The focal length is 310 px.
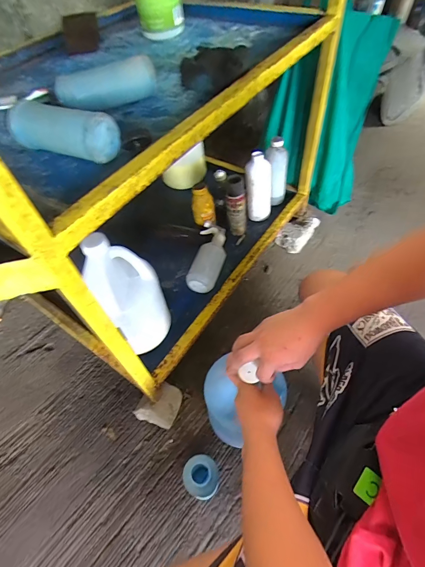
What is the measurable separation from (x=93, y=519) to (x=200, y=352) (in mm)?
395

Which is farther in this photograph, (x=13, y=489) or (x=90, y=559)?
(x=13, y=489)

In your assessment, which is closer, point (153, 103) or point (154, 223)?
point (153, 103)

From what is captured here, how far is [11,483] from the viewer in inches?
25.31

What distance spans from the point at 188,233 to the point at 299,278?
36.3 centimetres

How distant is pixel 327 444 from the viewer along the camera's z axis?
424 millimetres

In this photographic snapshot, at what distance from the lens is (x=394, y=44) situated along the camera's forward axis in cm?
132.7

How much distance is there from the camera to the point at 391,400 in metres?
0.433

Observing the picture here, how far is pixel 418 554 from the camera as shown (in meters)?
0.253

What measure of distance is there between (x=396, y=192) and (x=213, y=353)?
3.159 ft

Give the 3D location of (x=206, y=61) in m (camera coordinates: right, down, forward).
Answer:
(-0.009, -0.341, 0.476)

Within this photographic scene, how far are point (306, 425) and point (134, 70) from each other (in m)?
0.762

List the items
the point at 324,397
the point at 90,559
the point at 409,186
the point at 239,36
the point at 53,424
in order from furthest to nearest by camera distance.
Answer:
the point at 409,186 > the point at 53,424 > the point at 239,36 > the point at 90,559 > the point at 324,397

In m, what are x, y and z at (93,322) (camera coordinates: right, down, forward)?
(-0.154, 0.051, 0.399)

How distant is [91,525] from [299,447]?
0.443m

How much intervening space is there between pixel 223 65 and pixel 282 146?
41.2cm

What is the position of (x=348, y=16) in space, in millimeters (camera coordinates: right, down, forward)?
(268, -526, 610)

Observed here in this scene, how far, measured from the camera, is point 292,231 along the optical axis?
0.952 metres

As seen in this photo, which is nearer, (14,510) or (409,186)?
(14,510)

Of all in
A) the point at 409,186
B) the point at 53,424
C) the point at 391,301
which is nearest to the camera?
the point at 391,301

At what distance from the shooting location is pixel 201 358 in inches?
31.08

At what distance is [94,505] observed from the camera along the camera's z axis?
0.619 metres

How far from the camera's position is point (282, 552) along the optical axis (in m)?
0.261
